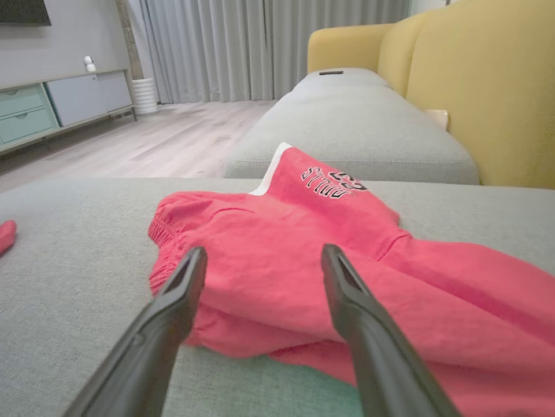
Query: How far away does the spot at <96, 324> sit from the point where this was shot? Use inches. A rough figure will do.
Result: 8 inches
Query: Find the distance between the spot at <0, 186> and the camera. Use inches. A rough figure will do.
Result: 60 inches
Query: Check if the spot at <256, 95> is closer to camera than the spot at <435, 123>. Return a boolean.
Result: False
